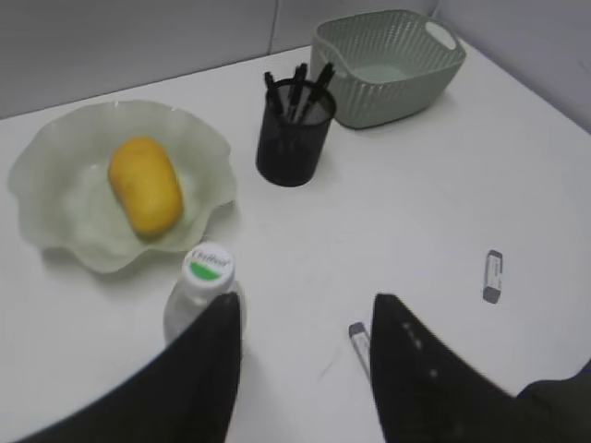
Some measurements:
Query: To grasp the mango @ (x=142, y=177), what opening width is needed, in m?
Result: Roughly 0.061 meters
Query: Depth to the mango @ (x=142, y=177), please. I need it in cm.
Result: Roughly 45.6 centimeters
